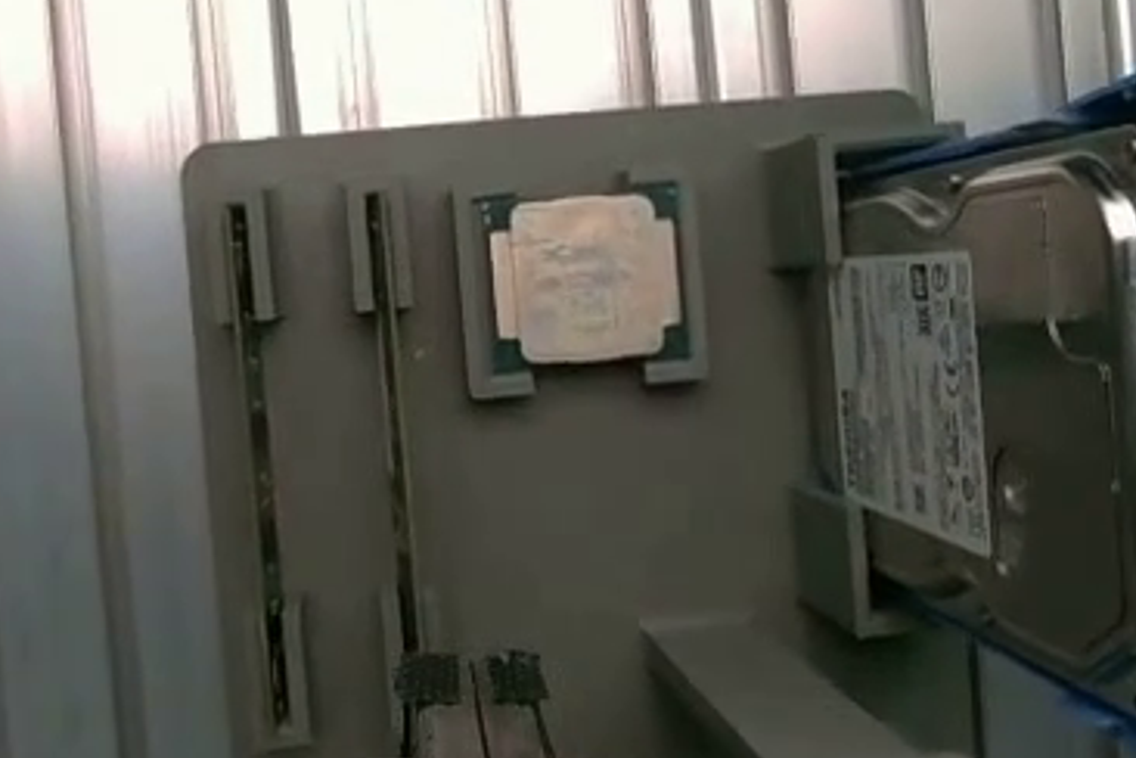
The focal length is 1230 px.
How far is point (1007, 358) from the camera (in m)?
0.231
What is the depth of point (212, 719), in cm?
33.9
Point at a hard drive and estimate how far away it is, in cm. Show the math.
Location: (1056, 427)
Opposite edges: (1046, 129), (1068, 684)
Span in pixels = sqrt((1068 - 1046)^2 + (684 - 129)^2) = 555 px
Real span ≈ 10.1 cm
Distance from the camera = focal length * real span / span in pixels = 1230 * 10.1 / 555 = 22.4 cm
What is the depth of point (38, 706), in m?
0.339
